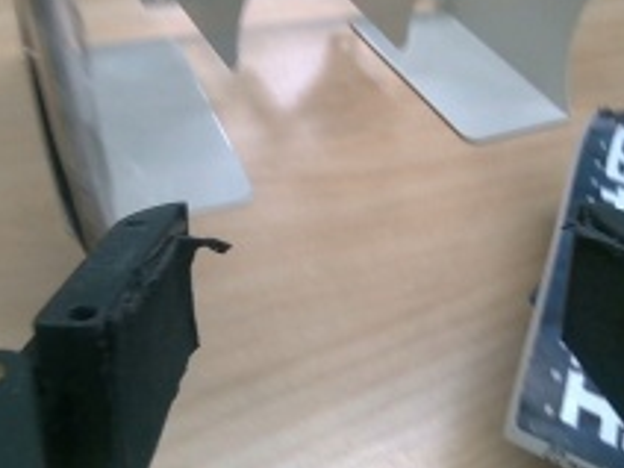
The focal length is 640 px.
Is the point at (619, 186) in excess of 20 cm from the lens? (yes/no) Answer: Yes
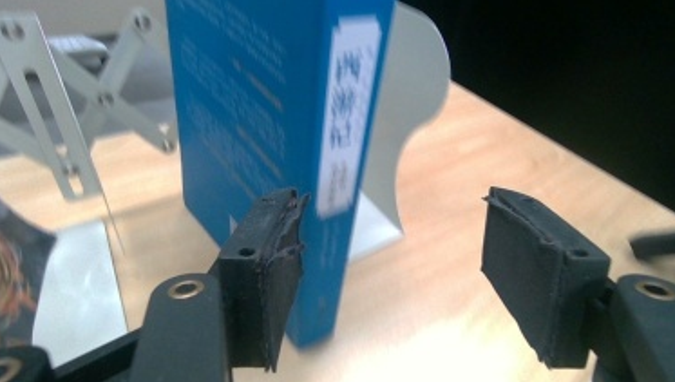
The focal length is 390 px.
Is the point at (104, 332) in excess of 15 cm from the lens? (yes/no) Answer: Yes
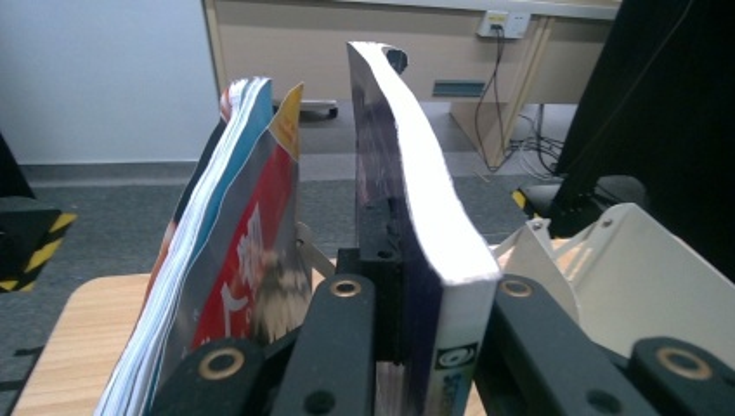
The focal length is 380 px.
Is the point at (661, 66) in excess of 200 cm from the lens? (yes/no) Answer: No
